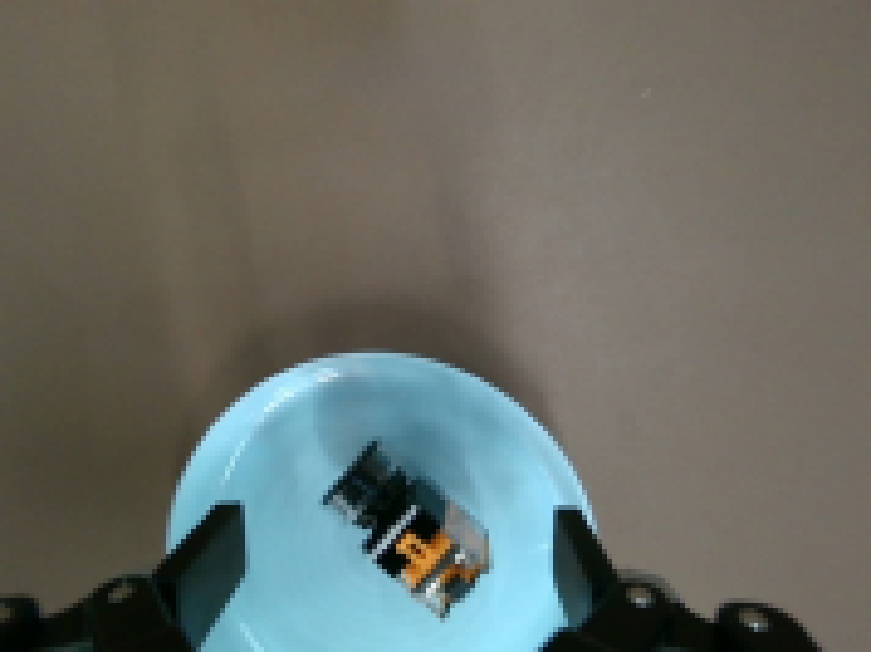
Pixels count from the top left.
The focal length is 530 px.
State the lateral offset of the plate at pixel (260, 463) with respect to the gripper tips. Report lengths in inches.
2.7 in left

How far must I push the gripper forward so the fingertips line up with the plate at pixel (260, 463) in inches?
2.8 in

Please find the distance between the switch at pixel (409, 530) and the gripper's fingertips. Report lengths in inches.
1.6 in

